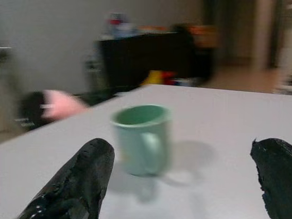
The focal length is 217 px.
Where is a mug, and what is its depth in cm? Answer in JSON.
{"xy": [142, 138], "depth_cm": 27.1}
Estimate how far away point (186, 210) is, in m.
0.253
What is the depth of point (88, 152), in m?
0.081
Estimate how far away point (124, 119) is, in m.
0.322
